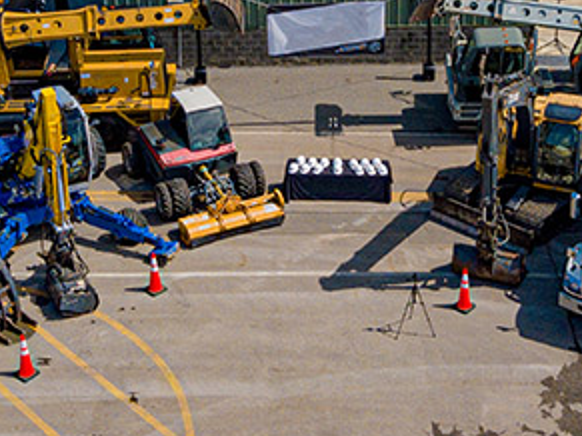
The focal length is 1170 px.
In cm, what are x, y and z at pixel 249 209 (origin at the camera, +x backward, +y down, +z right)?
(-2341, -18, -84)

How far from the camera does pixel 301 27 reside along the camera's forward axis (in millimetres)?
31305

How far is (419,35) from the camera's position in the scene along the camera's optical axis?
31.9 meters

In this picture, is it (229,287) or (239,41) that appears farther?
(239,41)

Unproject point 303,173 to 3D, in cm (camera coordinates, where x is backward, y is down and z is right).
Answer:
(-2460, -95, 25)

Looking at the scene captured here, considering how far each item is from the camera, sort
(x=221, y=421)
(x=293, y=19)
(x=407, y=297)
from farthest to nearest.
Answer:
(x=293, y=19)
(x=407, y=297)
(x=221, y=421)

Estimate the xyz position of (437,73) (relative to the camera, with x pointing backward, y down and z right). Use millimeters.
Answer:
(-31626, -3921, 3948)

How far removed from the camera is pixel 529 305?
20803 mm

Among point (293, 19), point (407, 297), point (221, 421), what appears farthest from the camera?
point (293, 19)

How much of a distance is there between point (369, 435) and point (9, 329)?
6608mm

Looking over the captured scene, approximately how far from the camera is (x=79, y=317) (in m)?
20.6

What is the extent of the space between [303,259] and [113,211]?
13.7 ft

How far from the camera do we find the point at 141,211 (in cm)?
2440

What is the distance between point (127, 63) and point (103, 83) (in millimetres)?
716

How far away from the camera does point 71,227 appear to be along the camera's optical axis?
67.3 ft

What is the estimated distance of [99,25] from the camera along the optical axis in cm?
2669

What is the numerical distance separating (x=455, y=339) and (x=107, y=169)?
33.0 feet

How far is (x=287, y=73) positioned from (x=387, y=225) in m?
9.31

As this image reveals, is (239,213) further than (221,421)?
Yes

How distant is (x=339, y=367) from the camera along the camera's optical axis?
19146mm

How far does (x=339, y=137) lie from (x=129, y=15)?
5.71 metres

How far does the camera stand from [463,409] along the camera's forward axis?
59.2 feet

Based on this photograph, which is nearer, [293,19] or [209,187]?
[209,187]
